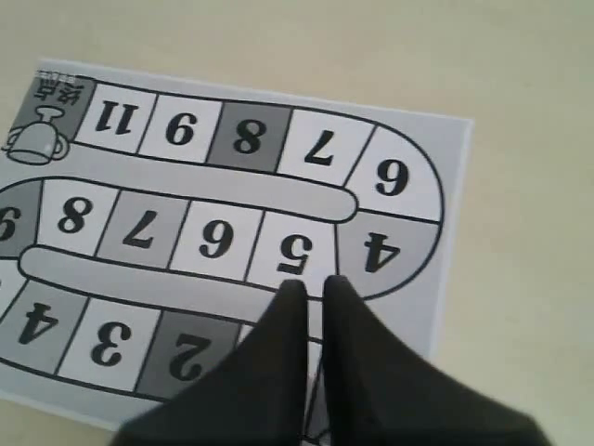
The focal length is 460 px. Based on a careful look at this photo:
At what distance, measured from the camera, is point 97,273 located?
0.893ft

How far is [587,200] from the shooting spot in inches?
10.07

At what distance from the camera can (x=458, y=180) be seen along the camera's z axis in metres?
0.267

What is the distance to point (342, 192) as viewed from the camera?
27.3 centimetres

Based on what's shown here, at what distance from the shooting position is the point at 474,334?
238 millimetres

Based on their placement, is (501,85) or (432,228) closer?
(432,228)

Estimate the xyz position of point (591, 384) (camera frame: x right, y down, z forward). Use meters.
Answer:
(0.144, 0.088, 0.225)

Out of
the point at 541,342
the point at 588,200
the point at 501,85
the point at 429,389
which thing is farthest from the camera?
the point at 501,85

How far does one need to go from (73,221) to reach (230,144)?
0.108 metres

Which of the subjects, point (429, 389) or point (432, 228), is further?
point (432, 228)

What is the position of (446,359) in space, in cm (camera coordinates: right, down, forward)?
(7.7, 7.9, 23.6)

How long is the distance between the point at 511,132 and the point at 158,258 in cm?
22.3

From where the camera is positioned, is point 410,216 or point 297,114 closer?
point 410,216

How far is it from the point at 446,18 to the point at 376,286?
18.7cm

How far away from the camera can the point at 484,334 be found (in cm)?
23.8

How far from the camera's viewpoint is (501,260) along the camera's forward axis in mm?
250

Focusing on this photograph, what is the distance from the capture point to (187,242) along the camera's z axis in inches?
10.74

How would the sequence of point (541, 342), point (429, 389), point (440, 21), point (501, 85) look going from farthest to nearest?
1. point (440, 21)
2. point (501, 85)
3. point (541, 342)
4. point (429, 389)

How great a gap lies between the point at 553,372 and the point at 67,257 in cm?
27.4

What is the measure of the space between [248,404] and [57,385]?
0.239 metres

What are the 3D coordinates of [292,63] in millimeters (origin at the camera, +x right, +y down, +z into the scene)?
(-2, -95, 308)

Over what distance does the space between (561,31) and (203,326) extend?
0.287 m

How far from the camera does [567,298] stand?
9.42 inches
